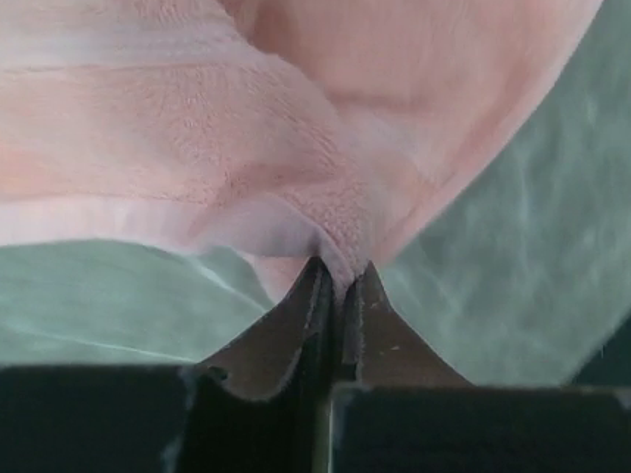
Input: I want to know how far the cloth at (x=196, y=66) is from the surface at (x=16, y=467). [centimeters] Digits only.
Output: 15.7
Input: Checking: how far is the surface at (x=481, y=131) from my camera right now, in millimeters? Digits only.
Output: 211
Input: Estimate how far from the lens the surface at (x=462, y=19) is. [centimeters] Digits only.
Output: 19.4
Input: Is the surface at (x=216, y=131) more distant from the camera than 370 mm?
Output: No
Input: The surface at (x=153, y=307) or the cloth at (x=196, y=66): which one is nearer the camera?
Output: cloth at (x=196, y=66)
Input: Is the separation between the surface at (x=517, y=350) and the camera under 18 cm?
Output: No
